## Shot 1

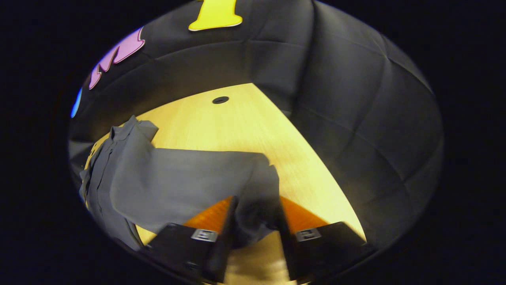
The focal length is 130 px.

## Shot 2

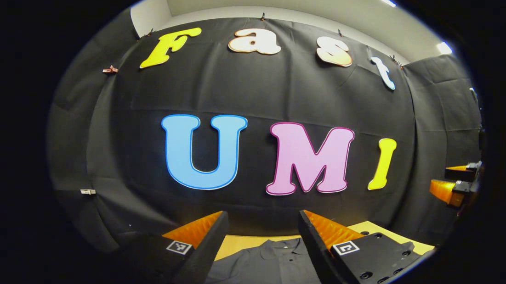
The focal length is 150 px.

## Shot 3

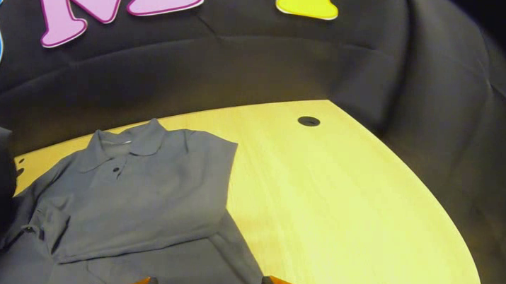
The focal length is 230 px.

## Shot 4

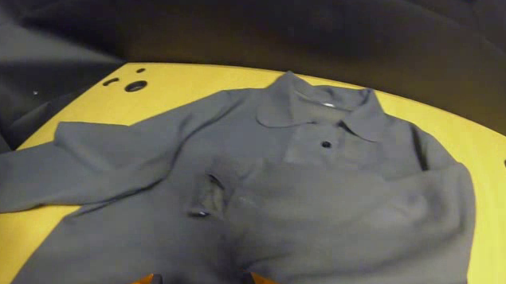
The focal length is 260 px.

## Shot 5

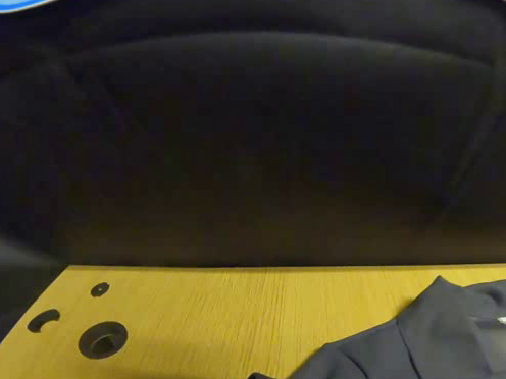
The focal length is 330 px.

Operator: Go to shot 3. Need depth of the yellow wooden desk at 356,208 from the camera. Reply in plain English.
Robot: Looks like 11.5 inches.
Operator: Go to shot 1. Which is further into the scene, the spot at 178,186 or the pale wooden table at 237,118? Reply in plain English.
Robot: The more distant is the pale wooden table at 237,118.
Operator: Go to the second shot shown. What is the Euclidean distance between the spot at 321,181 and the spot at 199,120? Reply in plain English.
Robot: About 21.1 inches, straight-line.
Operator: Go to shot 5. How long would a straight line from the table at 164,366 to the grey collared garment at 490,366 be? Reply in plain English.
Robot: Best guess: 10.7 inches.
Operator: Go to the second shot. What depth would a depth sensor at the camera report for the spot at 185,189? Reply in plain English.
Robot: Roughly 20.2 inches.
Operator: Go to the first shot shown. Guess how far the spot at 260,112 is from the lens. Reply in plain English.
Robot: Somewhere near 10.8 inches.
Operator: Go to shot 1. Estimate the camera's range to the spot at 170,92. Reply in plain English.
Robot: It's roughly 14.5 inches from the lens.
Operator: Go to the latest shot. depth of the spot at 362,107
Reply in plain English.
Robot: Close to 8.8 inches.
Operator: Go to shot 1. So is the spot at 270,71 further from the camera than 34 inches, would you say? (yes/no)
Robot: No
